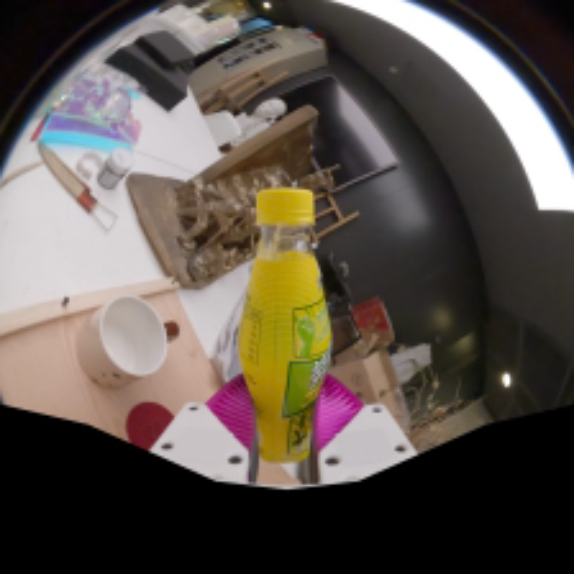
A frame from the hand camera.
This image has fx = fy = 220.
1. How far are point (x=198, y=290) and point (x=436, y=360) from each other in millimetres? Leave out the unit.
3162
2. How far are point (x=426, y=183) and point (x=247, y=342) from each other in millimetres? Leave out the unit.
2760
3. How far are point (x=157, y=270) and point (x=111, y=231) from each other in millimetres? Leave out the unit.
116
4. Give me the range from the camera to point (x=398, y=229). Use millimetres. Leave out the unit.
2177
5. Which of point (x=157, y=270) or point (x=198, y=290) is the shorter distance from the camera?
point (x=157, y=270)
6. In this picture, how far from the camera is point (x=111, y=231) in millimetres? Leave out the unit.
272
